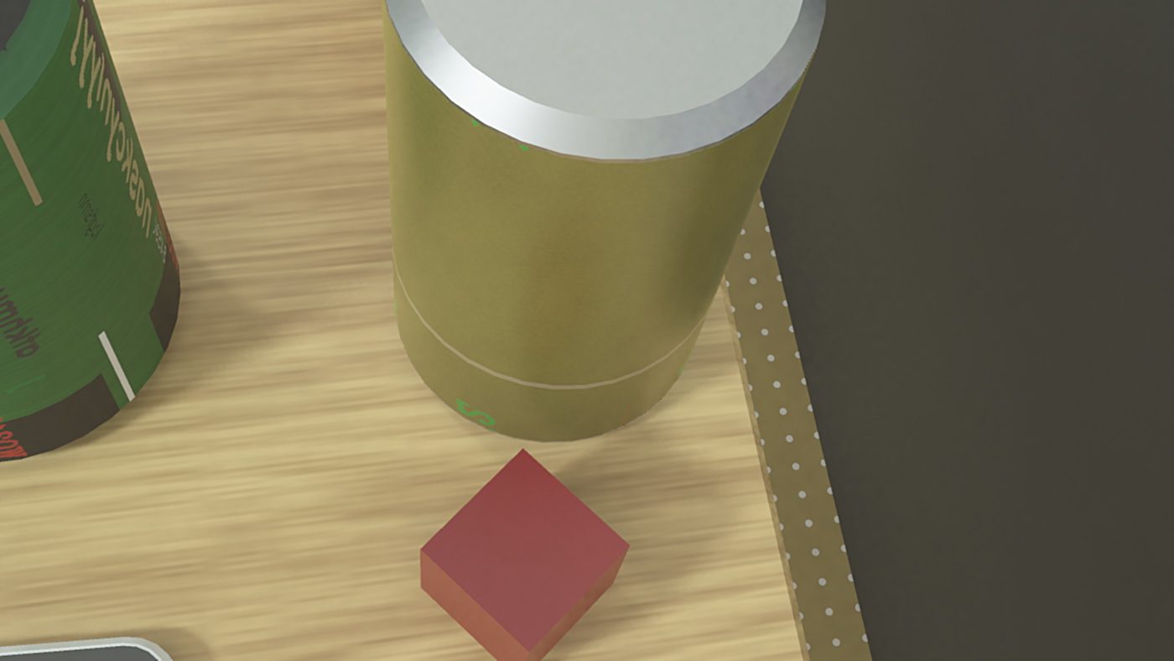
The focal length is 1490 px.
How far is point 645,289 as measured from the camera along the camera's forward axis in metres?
0.247

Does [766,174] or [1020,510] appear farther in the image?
[766,174]

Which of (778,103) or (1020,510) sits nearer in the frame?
(778,103)

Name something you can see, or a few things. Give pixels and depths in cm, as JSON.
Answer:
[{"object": "cube", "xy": [521, 562], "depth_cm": 27.4}]

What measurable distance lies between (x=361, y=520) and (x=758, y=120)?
0.133m

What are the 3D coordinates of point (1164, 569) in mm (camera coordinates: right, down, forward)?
(288, 119, 743)

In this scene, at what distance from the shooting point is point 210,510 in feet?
0.985

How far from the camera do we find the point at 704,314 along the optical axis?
0.289 m

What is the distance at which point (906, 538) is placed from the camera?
1095 mm

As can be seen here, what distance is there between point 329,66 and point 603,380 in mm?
115

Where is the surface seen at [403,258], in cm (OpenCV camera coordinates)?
(-3.4, -1.3, 27.4)

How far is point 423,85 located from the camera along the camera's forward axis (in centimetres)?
21.2

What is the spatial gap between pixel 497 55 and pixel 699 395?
0.132 metres

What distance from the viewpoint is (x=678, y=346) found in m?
0.287

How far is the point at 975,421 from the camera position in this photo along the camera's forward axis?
3.119 ft

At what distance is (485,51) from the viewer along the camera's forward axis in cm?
20.6

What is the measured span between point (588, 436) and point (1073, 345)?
567 mm

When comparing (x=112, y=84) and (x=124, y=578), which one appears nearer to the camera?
(x=112, y=84)
